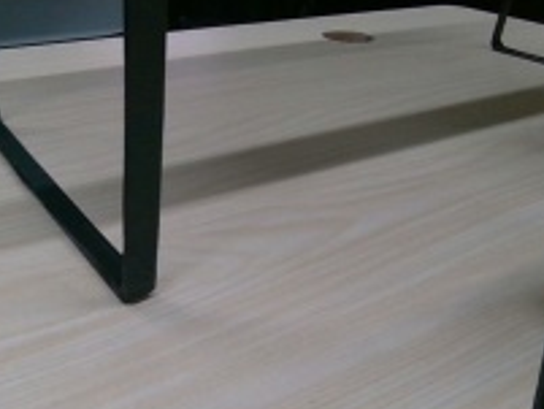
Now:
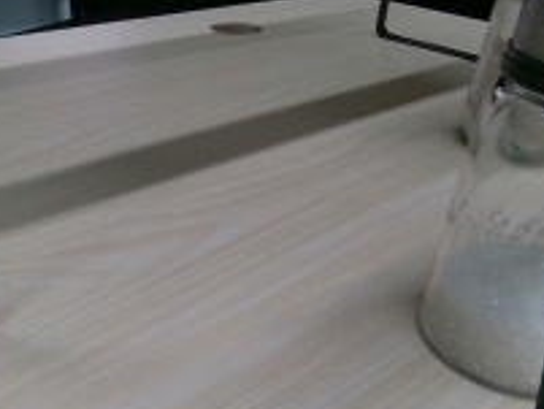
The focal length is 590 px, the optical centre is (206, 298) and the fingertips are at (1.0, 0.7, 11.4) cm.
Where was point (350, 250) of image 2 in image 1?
[479, 251]
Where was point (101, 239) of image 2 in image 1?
[241, 224]
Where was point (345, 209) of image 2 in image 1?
[470, 213]
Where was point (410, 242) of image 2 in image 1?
out of view
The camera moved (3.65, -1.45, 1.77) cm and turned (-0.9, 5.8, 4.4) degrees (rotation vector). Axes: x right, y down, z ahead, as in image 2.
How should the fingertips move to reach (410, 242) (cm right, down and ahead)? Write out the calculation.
Match in image 1: out of view, so can't triangulate
Estimated depth ≈ 29.8 cm
Right of the camera = (x − centre x) × depth ÷ focal length = (410 − 206) × 29.8 ÷ 590 = 10.3 cm
Down from the camera = (y − centre y) × depth ÷ focal length = (242 − 298) × 29.8 ÷ 590 = -2.8 cm
From the fingertips = (right, down, depth) − fingertips = (10.3, -2.8, 29.8) − (1.0, 0.7, 11.4) = (9.3, -3.5, 18.4) cm
Between the fingers? no
